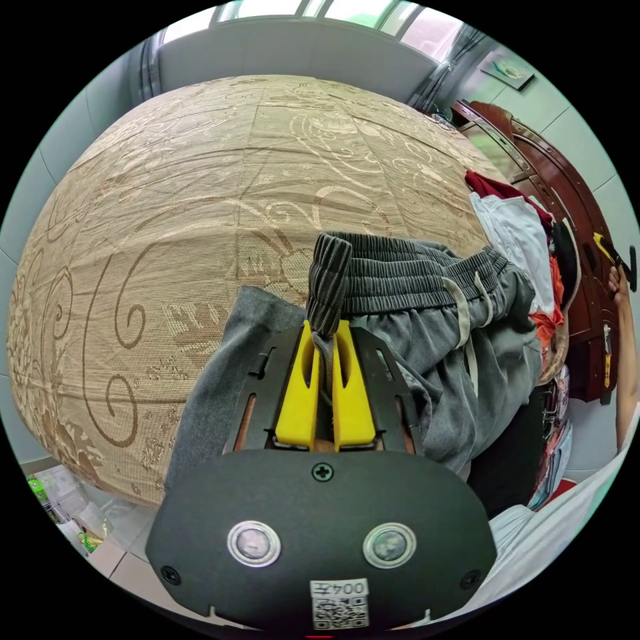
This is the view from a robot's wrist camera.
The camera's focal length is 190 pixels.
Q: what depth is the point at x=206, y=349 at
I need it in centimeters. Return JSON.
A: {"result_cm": 16.3}
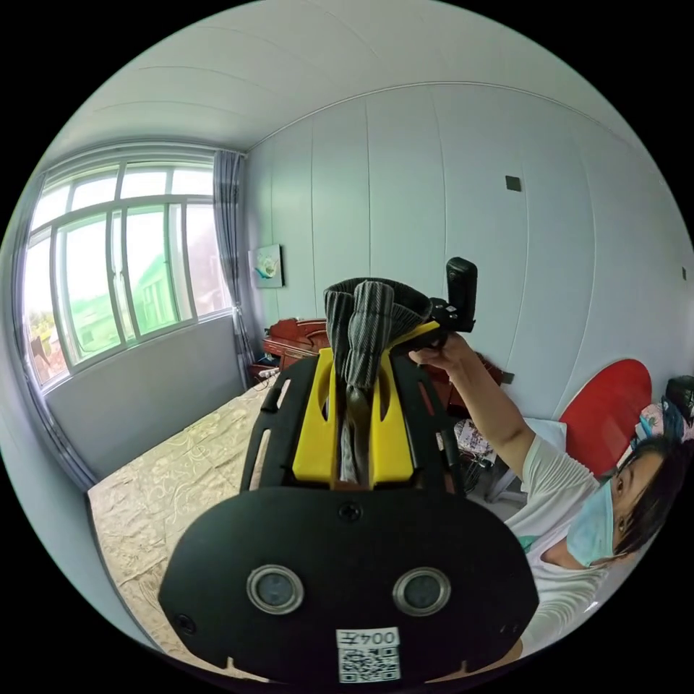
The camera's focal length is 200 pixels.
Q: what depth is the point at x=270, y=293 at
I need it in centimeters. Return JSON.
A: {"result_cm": 226.8}
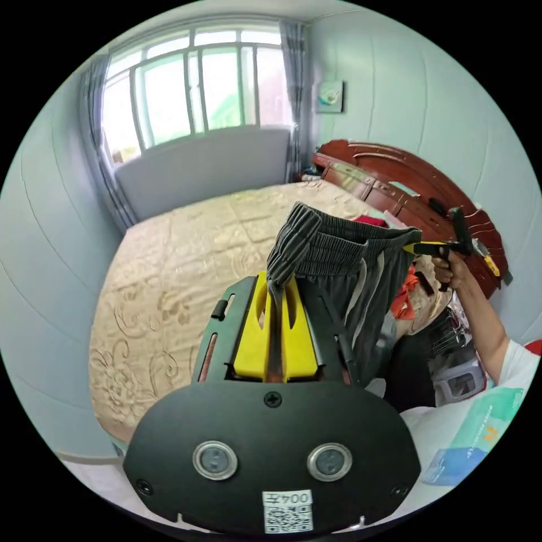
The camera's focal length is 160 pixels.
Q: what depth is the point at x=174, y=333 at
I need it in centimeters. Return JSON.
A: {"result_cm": 60.0}
